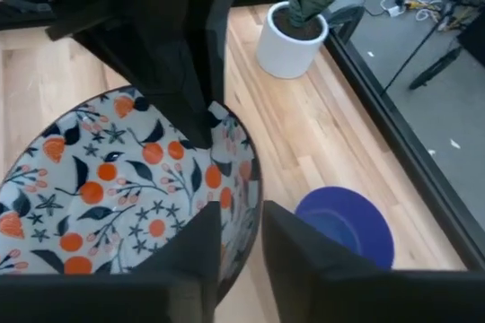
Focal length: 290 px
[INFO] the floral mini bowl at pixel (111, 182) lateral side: left
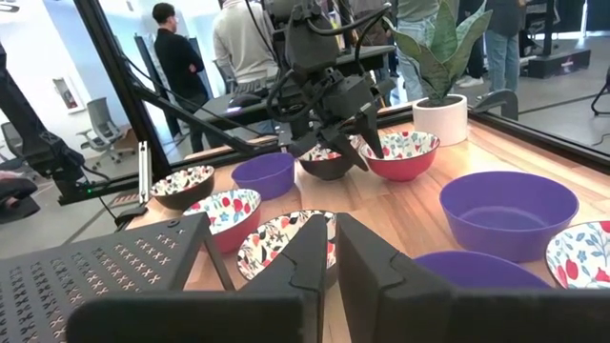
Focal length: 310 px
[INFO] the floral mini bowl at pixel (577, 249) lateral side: right
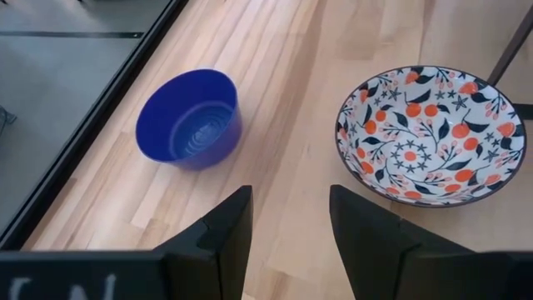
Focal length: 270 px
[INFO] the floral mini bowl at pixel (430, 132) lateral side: right
